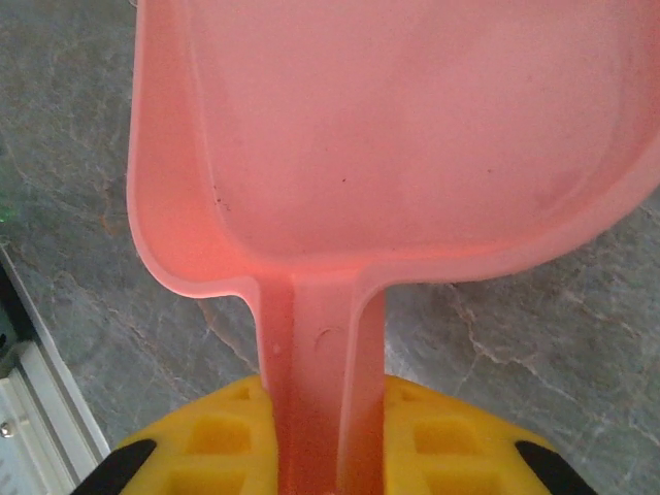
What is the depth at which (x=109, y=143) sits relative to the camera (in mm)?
205

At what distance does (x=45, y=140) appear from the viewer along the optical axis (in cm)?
23.0

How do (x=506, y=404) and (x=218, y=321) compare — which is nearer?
(x=506, y=404)

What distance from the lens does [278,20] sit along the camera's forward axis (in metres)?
0.135

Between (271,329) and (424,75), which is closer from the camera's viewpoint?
(271,329)

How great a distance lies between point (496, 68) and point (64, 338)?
0.259 metres

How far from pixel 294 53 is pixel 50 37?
178 millimetres

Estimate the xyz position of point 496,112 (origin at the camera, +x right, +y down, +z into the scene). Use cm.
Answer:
(4.5, -3.6, 11.0)

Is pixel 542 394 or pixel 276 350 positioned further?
pixel 542 394

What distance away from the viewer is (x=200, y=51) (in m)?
0.143

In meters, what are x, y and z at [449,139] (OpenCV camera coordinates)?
(0.033, -0.030, 0.115)

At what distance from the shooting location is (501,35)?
0.109 m

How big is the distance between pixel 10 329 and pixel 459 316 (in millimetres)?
270

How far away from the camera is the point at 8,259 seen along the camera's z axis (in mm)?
255

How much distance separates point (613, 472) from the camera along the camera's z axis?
11.7 centimetres

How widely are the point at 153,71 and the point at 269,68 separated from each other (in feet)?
0.125

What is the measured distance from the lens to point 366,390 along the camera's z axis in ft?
0.254

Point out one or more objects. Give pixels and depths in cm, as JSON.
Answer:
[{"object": "pink dustpan", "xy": [413, 134], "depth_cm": 12.0}]
